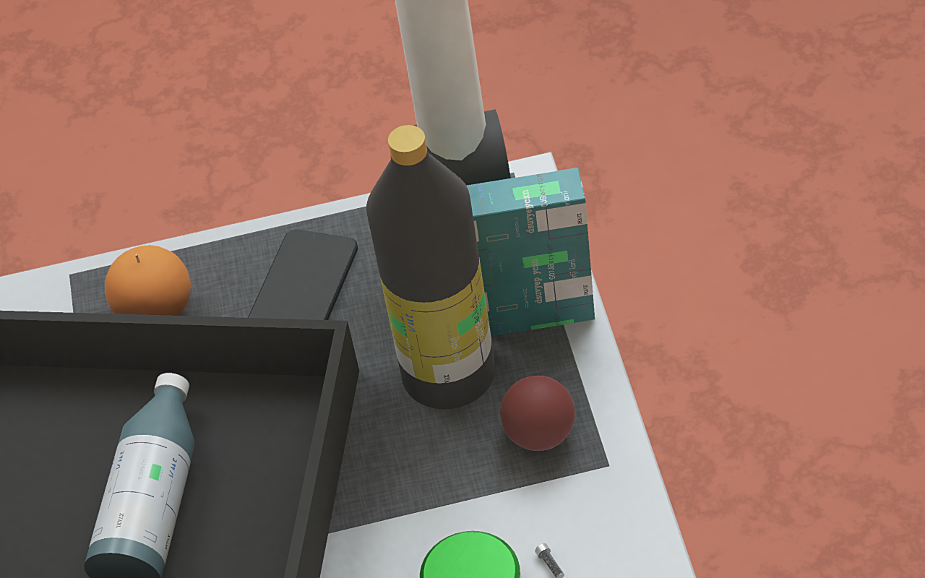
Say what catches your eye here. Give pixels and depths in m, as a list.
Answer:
- box (533, 251): 1.727 m

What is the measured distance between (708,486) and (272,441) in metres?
0.918

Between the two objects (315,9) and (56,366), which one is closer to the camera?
(56,366)

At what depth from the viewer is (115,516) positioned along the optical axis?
164.2cm

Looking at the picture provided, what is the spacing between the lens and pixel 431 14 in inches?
64.54

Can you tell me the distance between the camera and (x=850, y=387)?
8.521 feet

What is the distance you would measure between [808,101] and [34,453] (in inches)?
61.19

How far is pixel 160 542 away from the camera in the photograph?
1.644m

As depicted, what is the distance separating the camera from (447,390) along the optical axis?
1.742 metres

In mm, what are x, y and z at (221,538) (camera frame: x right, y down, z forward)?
(-212, 220, 1695)

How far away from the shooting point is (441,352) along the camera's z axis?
1699mm

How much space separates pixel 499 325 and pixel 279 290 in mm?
224

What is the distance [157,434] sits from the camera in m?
1.695

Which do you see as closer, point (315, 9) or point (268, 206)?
point (268, 206)

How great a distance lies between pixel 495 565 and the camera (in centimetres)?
161.2

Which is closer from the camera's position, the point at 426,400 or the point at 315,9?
the point at 426,400

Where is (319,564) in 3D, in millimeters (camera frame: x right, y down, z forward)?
(-123, 238, 1661)

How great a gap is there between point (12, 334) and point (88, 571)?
275 mm
